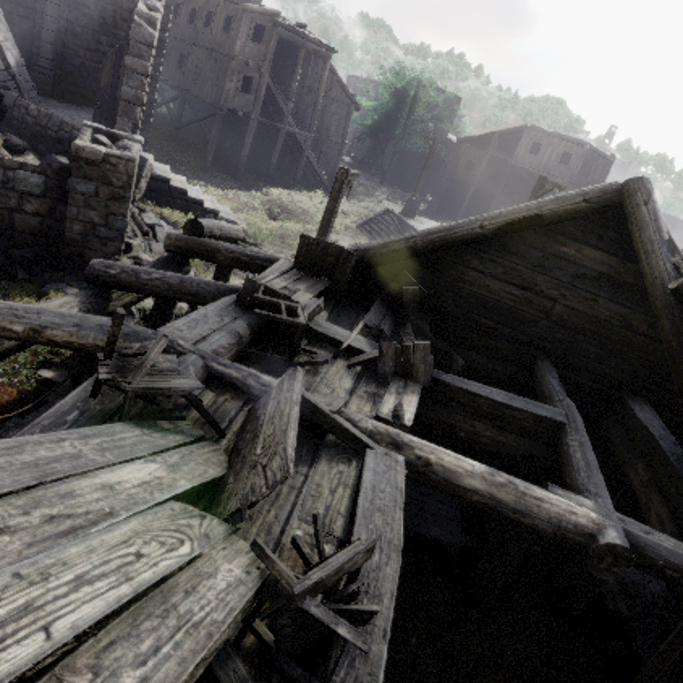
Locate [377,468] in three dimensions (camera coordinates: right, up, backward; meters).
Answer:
(0.33, -1.12, -4.67)

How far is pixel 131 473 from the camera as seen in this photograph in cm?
309

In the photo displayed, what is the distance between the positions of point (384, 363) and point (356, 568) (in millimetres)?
3641

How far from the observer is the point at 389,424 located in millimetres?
5536

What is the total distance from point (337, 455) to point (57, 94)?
2982 centimetres

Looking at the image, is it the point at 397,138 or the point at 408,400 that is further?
the point at 397,138

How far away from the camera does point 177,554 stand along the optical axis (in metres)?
2.60

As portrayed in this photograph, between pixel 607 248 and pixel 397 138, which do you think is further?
pixel 397 138

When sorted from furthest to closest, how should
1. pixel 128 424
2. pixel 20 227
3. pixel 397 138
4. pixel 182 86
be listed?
pixel 397 138, pixel 182 86, pixel 20 227, pixel 128 424

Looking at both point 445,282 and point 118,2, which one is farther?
point 118,2

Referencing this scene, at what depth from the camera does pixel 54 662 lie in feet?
5.80

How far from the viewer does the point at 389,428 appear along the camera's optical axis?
528cm

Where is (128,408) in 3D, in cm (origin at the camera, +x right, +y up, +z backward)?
(-155, -48, -380)

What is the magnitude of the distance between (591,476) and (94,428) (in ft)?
16.6

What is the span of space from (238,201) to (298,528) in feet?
89.8

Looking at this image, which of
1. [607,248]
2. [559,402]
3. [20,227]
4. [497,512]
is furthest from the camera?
[20,227]

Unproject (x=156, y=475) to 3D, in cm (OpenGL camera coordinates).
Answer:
(-114, -82, -324)

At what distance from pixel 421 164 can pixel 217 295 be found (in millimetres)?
56214

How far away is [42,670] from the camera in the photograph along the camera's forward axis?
5.65ft

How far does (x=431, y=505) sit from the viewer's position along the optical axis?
942cm

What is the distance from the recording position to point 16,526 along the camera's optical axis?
7.03ft

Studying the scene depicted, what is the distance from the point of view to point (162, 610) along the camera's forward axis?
225 centimetres

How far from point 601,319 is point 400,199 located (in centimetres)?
3934
